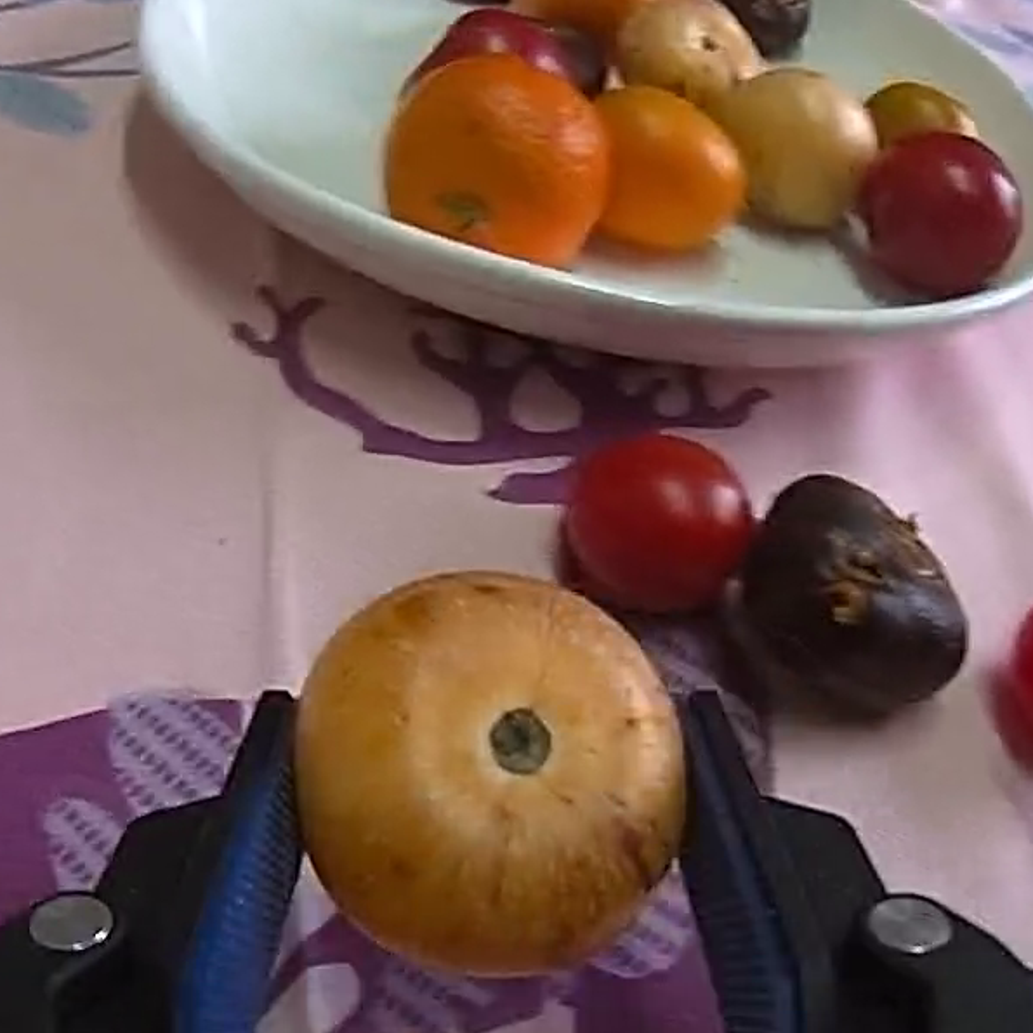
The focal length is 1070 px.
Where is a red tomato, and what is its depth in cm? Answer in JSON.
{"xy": [660, 518], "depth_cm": 16.8}
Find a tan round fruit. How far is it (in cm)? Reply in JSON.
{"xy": [486, 761], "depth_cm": 10.1}
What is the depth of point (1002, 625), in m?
0.19
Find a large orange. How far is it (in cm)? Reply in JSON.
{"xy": [497, 158], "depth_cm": 19.6}
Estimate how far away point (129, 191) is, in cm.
24.5
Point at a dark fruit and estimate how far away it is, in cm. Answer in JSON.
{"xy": [844, 598], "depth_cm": 15.3}
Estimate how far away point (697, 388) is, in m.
0.23
